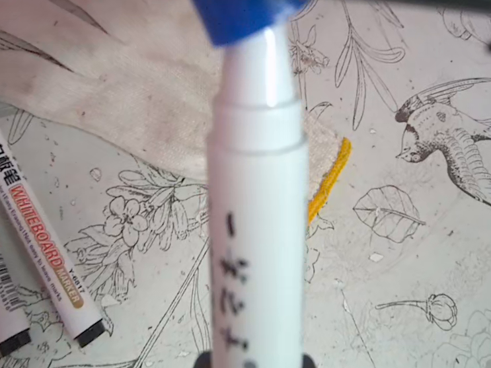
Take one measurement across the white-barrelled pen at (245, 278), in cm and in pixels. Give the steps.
Real size ≈ 1.2 cm
Endpoints: (212, 278), (302, 278)
Size in pixels = 302 − 212 = 90 px
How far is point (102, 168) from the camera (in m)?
0.23
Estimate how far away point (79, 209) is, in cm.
21.9
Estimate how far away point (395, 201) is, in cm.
27.8
